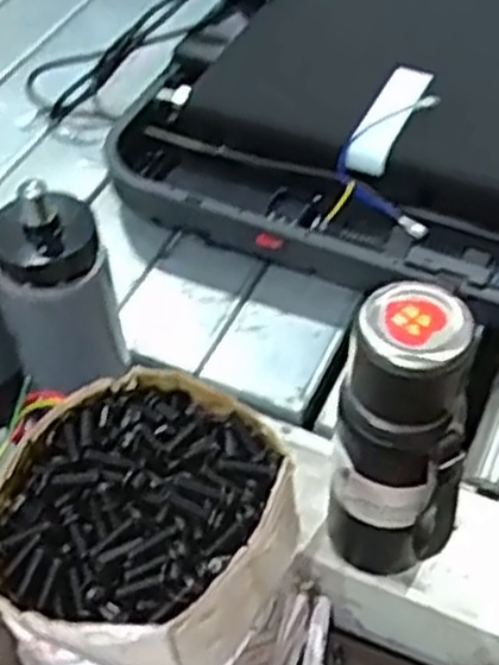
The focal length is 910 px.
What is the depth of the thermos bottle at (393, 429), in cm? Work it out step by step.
Edges: (419, 282), (382, 575)
Physical span ~ 18.3 cm
Apparent span = sqrt((419 - 382)**2 + (575 - 282)**2) = 295 px
Distance from the camera = focal length * physical span / apparent span = 910 * 18.3 / 295 = 56.5 cm
